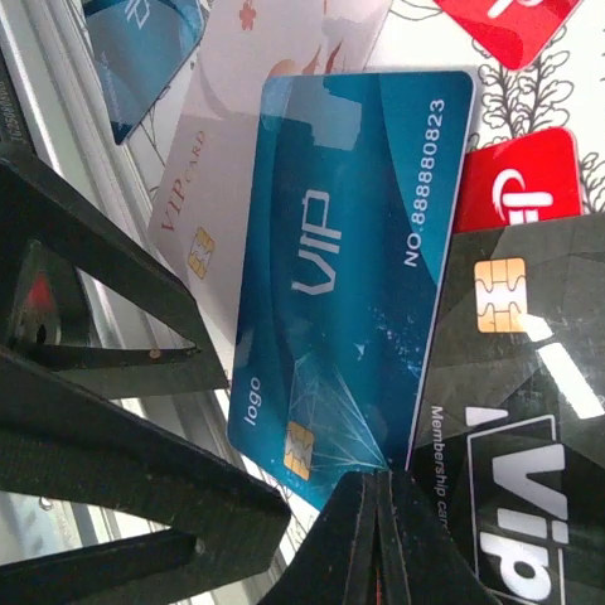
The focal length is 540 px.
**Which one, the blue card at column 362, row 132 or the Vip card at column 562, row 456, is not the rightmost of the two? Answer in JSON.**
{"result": "the blue card"}

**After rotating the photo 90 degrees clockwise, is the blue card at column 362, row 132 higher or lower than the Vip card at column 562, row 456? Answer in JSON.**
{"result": "higher"}

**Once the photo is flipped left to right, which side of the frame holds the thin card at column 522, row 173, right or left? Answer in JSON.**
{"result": "left"}

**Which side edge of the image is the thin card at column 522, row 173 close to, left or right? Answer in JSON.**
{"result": "right"}

